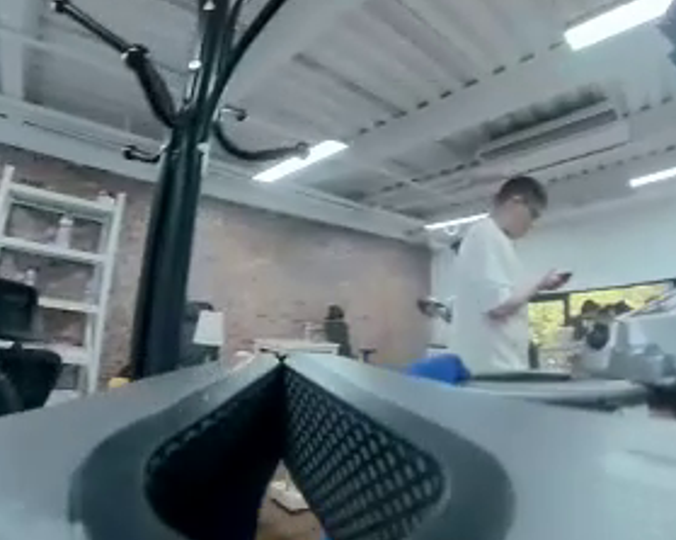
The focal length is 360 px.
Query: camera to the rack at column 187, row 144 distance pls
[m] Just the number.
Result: 0.33
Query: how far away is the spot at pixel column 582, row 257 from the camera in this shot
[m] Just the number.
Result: 4.44
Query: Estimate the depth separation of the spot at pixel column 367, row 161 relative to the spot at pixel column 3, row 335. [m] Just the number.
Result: 2.87
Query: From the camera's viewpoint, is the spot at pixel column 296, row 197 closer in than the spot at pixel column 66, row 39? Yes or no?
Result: No
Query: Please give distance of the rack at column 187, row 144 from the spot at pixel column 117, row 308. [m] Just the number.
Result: 3.47
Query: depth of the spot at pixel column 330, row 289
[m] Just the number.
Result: 5.13
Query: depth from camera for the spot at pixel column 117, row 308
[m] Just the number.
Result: 3.18
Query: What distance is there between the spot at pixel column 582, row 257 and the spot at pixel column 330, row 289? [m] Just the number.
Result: 3.30
